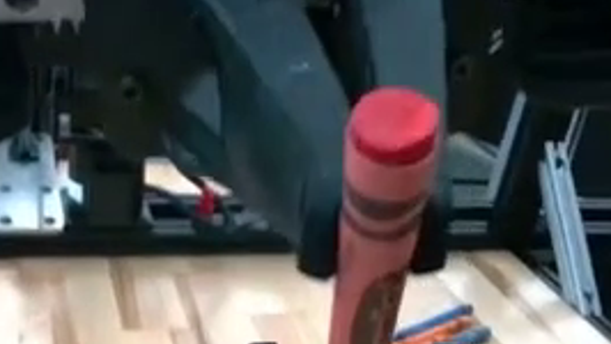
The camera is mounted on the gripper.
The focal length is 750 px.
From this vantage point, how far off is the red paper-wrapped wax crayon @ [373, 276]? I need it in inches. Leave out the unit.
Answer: 3.4
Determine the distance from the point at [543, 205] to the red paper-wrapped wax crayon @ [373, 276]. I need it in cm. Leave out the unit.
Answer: 59.9
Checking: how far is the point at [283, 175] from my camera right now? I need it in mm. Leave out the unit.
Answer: 97
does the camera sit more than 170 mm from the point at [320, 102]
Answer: No.
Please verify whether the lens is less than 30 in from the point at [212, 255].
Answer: Yes.
